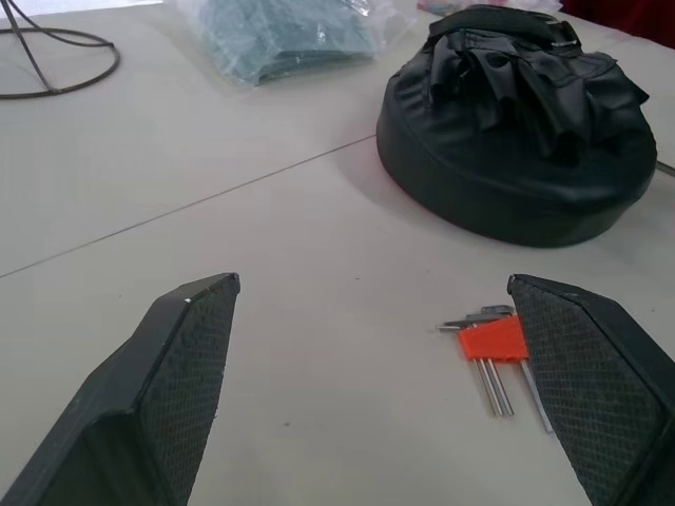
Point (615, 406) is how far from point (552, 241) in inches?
9.0 inches

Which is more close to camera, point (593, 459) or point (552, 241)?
Point (593, 459)

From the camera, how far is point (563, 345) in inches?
3.1 inches

